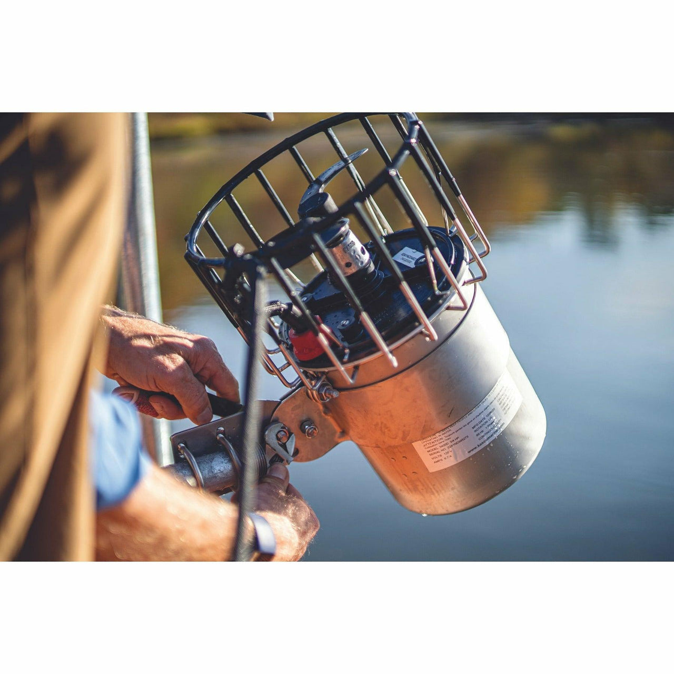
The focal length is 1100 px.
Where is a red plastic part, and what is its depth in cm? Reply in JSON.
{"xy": [306, 344], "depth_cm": 99.3}
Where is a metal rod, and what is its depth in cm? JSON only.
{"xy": [143, 266], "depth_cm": 137.8}
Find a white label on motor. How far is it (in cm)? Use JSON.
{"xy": [472, 428], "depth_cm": 102.9}
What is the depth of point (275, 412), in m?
1.098
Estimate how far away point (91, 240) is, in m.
0.738
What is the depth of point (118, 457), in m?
0.898
